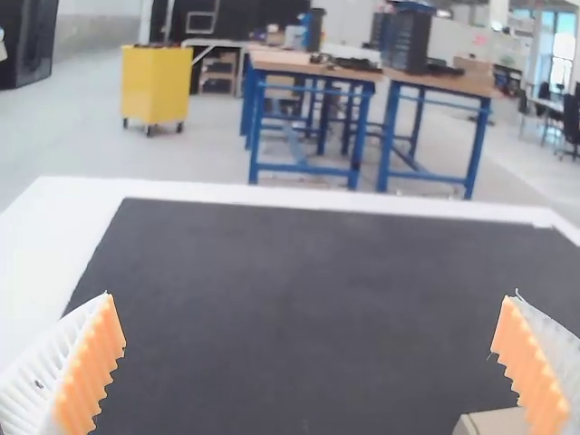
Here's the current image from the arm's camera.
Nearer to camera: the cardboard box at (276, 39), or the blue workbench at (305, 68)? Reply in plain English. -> It looks like the blue workbench is nearer.
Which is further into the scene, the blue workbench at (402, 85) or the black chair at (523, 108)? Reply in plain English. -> The black chair lies farther out.
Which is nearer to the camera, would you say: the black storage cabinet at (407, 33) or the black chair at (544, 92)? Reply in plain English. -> The black storage cabinet is nearer the lens.
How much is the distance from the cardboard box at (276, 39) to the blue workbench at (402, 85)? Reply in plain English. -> I get 246.3cm.
